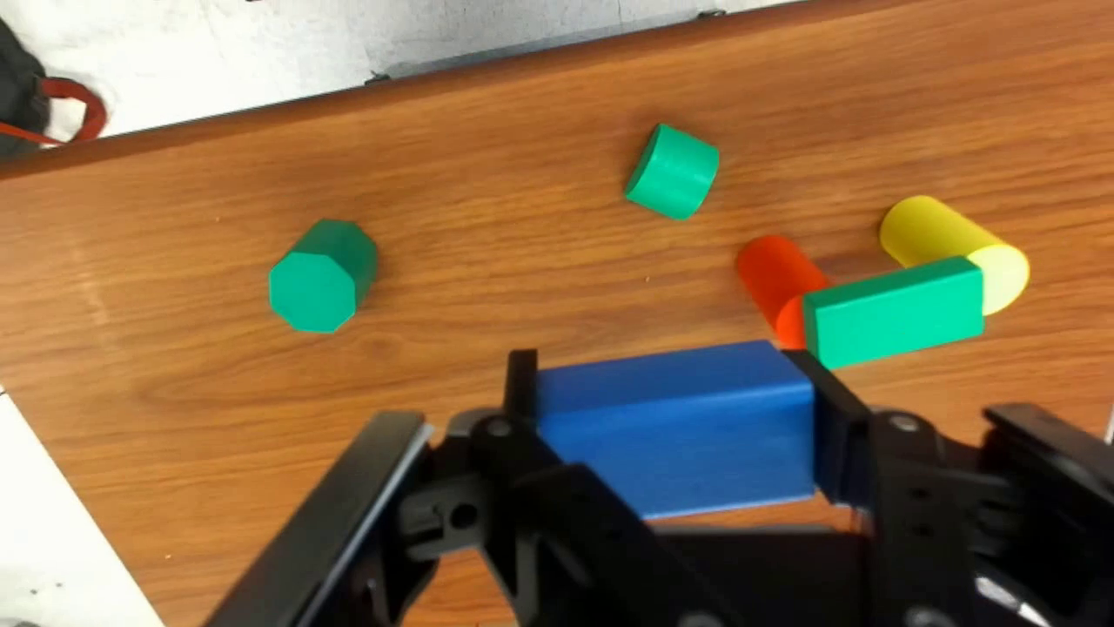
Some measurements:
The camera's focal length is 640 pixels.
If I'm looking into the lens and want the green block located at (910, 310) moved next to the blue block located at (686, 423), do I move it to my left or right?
right
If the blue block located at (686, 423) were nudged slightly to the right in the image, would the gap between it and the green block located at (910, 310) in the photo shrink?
yes
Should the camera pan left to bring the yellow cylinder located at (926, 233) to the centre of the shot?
no
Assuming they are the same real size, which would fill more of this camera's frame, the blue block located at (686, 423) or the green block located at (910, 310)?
the blue block
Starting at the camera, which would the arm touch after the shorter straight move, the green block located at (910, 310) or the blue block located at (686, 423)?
the blue block
